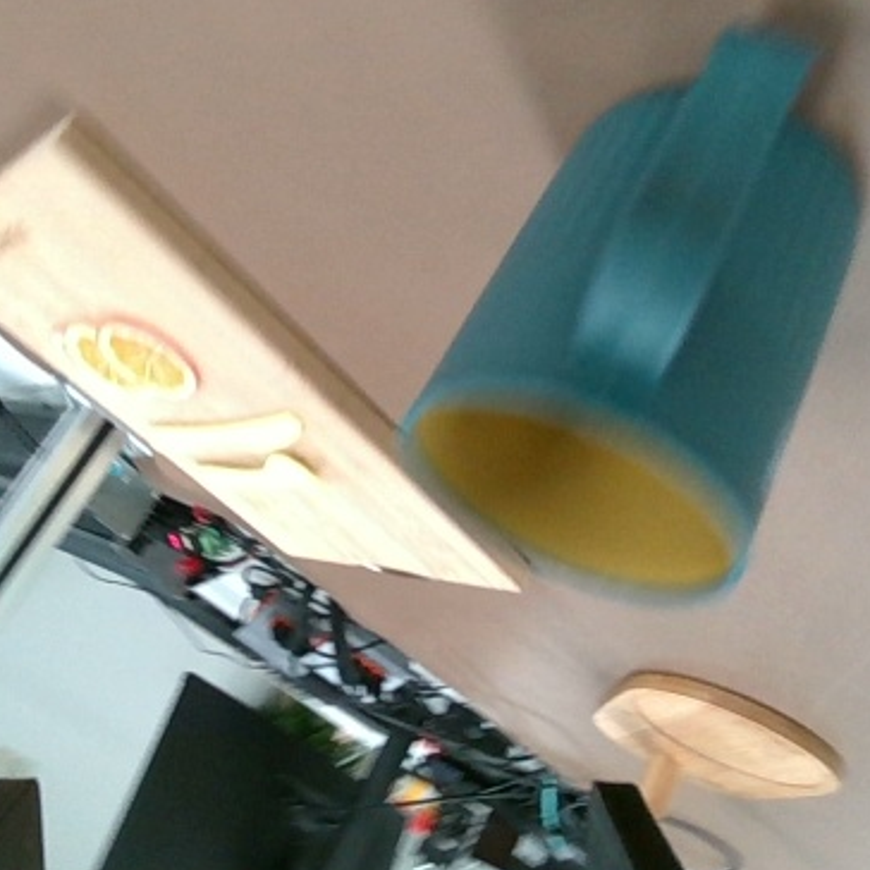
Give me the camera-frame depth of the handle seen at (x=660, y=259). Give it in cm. 17.5 cm.
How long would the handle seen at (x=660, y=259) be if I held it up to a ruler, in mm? 78 mm.
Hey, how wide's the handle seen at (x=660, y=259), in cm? 2.0 cm.
